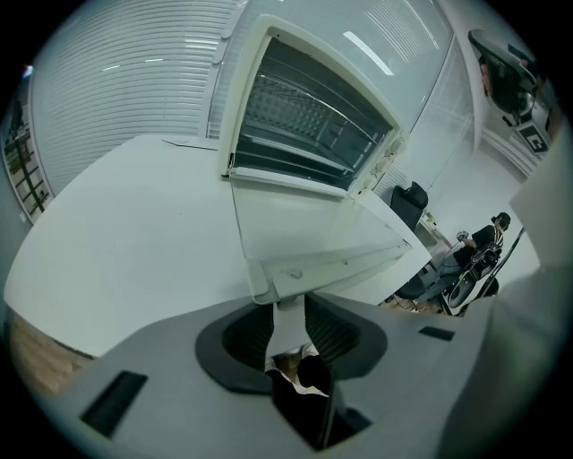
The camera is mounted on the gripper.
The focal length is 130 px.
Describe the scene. A gripper reaches toward a white appliance with its door open on a white tabletop. Behind it are glass panels with blinds, and a person wearing a dark cap is off to the right near a black office chair.
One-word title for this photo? Robotics
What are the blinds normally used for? They are used to block light and give privacy.
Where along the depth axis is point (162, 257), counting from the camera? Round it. approx. 13 centimetres
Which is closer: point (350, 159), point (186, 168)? point (186, 168)
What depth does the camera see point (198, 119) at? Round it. approx. 35 centimetres
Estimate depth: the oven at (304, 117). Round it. approx. 38 centimetres
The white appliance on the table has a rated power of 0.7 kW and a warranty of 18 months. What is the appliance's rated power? The appliance's rated power is 0.7 kW.
